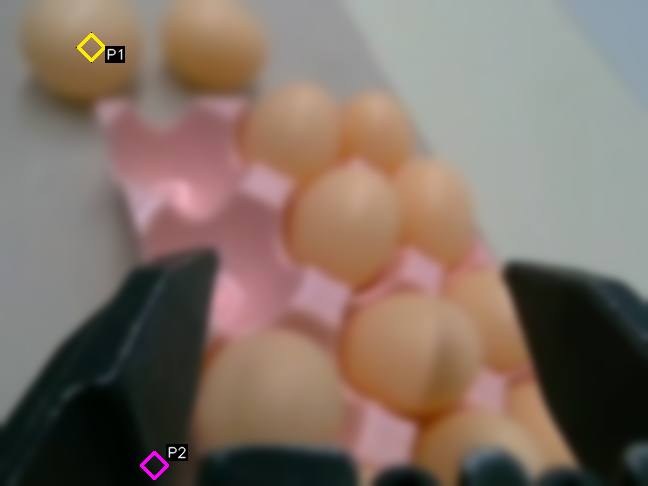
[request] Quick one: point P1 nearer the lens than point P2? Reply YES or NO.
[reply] NO.
